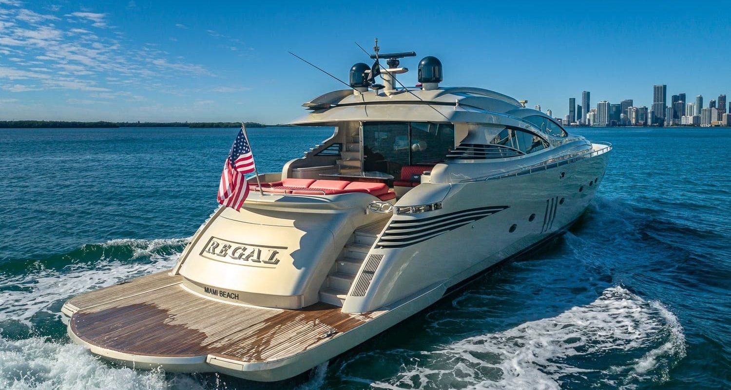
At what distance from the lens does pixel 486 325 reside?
7.70 meters

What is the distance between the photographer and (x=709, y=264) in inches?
429

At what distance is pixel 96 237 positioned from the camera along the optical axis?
14648 mm

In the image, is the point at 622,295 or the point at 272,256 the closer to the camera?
the point at 272,256

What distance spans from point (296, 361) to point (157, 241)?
29.3ft

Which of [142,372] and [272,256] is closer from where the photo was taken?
[142,372]

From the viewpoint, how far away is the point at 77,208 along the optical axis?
62.9 feet

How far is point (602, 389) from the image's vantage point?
604cm

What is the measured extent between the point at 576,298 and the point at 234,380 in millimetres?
5929

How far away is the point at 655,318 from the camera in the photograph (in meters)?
7.97

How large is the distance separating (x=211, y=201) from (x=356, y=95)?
12.3 metres

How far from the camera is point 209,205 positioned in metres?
20.2

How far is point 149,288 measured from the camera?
25.5 feet

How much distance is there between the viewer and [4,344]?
252 inches

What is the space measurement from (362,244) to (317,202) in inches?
36.6

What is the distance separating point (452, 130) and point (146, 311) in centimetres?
608

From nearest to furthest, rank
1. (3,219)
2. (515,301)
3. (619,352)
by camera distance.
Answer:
(619,352) < (515,301) < (3,219)

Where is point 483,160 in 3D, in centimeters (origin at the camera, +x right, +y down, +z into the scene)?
(216, -64, 943)

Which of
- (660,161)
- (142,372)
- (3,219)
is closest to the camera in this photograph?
(142,372)

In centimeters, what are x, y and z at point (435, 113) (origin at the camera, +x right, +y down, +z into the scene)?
(123, -142, 898)

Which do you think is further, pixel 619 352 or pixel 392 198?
pixel 392 198

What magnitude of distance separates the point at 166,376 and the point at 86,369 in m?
0.88

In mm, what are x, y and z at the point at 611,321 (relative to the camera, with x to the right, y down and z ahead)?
(3771, 1947, 7863)
